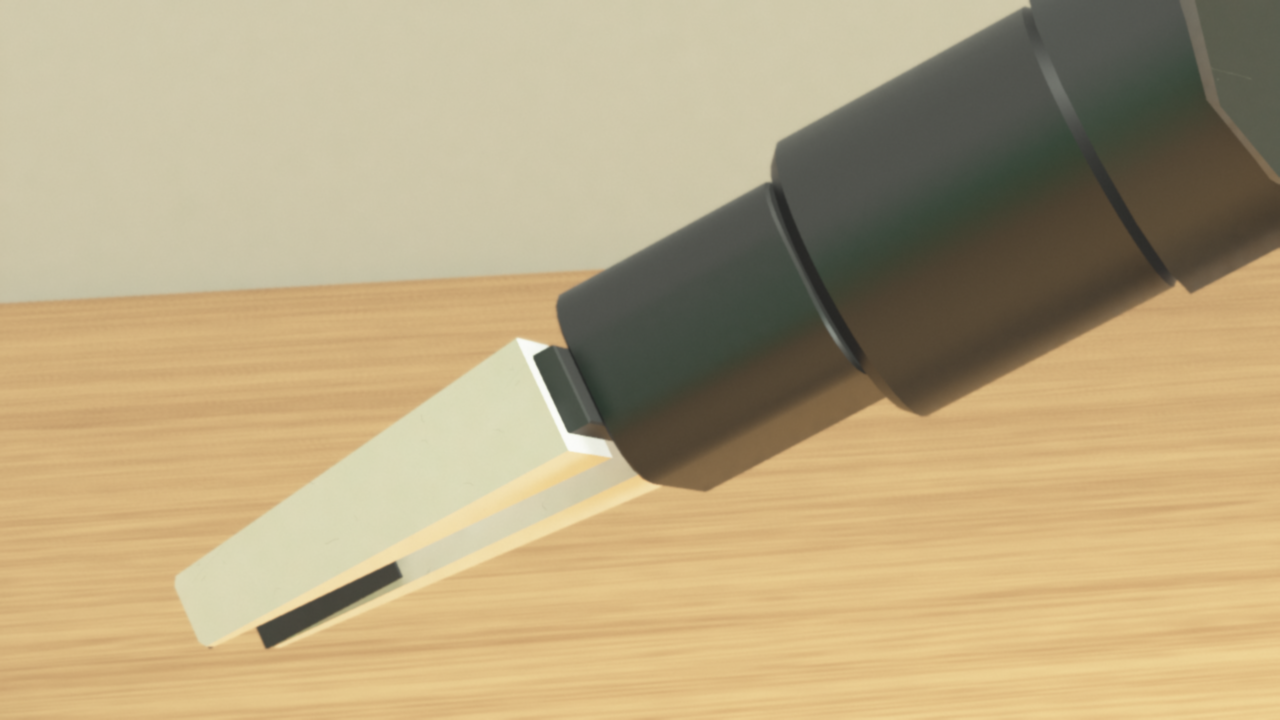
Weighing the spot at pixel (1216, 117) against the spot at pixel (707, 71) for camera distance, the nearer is the spot at pixel (1216, 117).
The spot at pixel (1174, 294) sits 380.1 cm from the camera.
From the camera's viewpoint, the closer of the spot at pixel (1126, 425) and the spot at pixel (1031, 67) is the spot at pixel (1031, 67).
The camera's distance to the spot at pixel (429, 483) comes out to 86.5 cm.
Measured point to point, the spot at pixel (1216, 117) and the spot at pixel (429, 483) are 18.9 cm apart.
